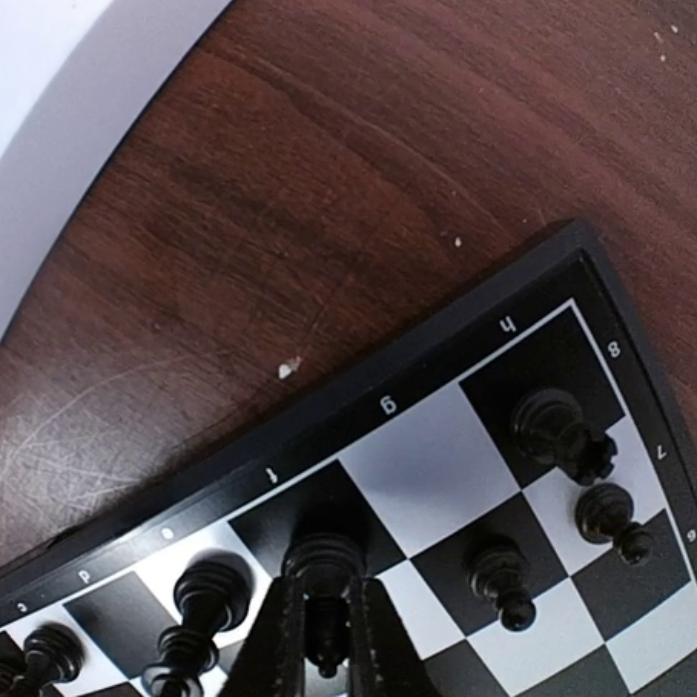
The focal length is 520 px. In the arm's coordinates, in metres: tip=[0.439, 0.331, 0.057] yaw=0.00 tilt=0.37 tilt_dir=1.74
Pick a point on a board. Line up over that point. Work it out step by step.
Board: pixel (404, 450)
Spot straight below the gripper: (326, 603)
Error right in the picture ≈ 0.016 m
Error up in the picture ≈ 0.025 m
Picture right, in the arm's axes = (cos(yaw), sin(yaw)) = (cos(0.00), sin(0.00)) = (1.000, 0.000)
Picture up, in the arm's axes = (-sin(yaw), cos(yaw)) = (0.000, 1.000)
Move = error right × picture right + error up × picture up = 0.016 × (1.000, 0.000) + 0.025 × (0.000, 1.000) = (0.016, 0.025) m
Target = tip + move = (0.439, 0.331) + (0.016, 0.025) = (0.455, 0.356) m
Distance to move = √(0.016² + 0.025²) = 0.030 m
Lined up to begin with (within 0.02 m)? 0.030 ≥ 0.02, so no
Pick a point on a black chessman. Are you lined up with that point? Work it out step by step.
Black chessman: pixel (605, 508)
Spot straight below the gripper: (326, 603)
Error right in the picture ≈ 0.064 m
Error up in the picture ≈ 0.009 m
Picture right, in the arm's axes = (cos(yaw), sin(yaw)) = (cos(0.00), sin(0.00)) = (1.000, 0.000)
Picture up, in the arm's axes = (-sin(yaw), cos(yaw)) = (0.000, 1.000)
Move = error right × picture right + error up × picture up = 0.064 × (1.000, 0.000) + 0.009 × (0.000, 1.000) = (0.064, 0.009) m
Target = tip + move = (0.439, 0.331) + (0.064, 0.009) = (0.503, 0.340) m
Distance to move = √(0.064² + 0.009²) = 0.065 m
Lined up (within 0.02 m)? 0.065 ≥ 0.02, so no
